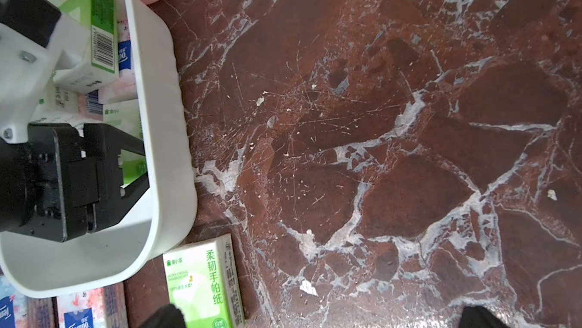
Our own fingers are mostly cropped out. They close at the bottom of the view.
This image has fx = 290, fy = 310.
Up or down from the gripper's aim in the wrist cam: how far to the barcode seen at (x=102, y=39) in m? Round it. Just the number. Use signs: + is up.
+0.06
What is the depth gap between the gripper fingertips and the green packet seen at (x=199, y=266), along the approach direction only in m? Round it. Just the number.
0.11
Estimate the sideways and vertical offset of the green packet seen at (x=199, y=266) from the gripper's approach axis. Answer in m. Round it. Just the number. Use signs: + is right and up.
-0.10, -0.10
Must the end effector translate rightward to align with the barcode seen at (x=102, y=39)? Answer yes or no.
No
